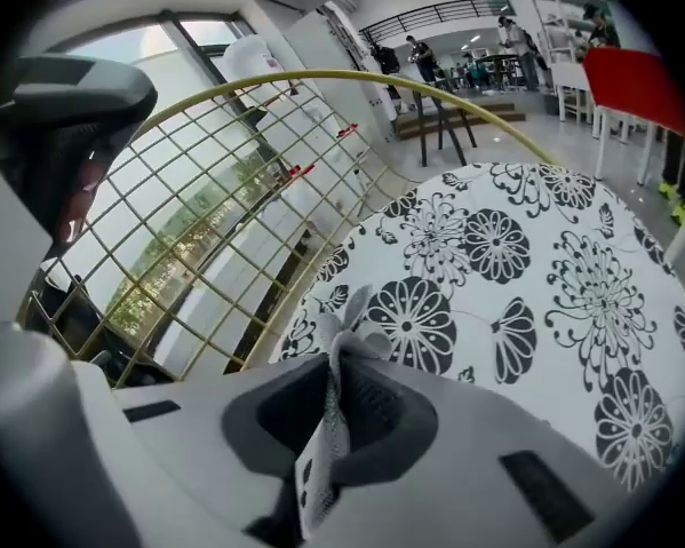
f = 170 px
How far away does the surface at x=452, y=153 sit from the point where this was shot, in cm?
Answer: 117.8 centimetres.
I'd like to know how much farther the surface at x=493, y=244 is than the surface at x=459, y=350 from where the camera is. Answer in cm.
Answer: 2.8 centimetres.
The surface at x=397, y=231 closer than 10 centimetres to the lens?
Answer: No.
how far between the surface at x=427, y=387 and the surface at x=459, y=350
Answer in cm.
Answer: 6.7 centimetres.
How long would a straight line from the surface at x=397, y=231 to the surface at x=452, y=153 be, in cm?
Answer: 165.2 centimetres.
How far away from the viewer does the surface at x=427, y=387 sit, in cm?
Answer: 6.9 centimetres.
